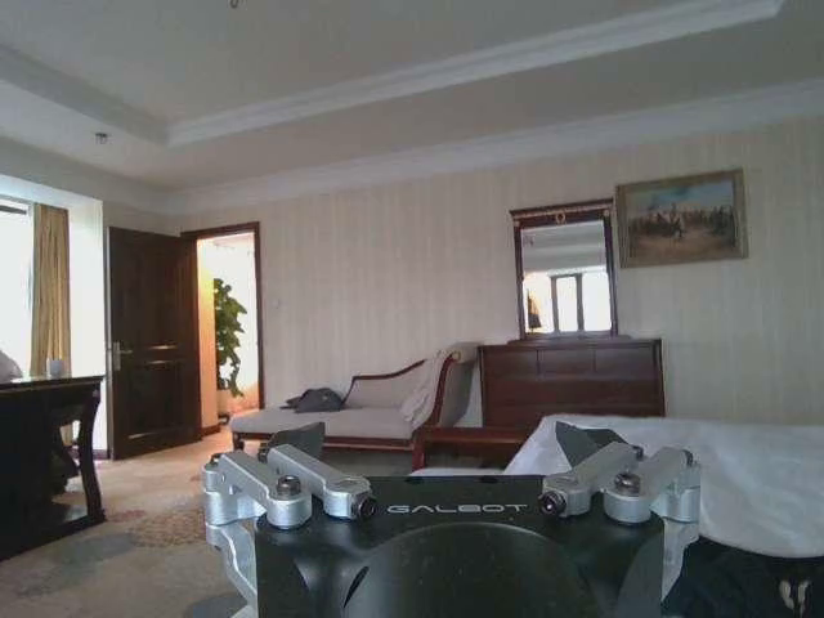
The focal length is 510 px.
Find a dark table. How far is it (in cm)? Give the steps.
Pixel: (39, 438)
Opposite edges: (52, 379), (52, 540)
Size in pixels = 540 - 379 = 161 px
True size ~ 79.8 cm
Distance from the camera = focal length * true size / size in pixels = 510 * 79.8 / 161 = 252.8 cm
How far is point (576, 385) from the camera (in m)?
3.296
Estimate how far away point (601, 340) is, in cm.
325.5
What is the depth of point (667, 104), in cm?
349.3
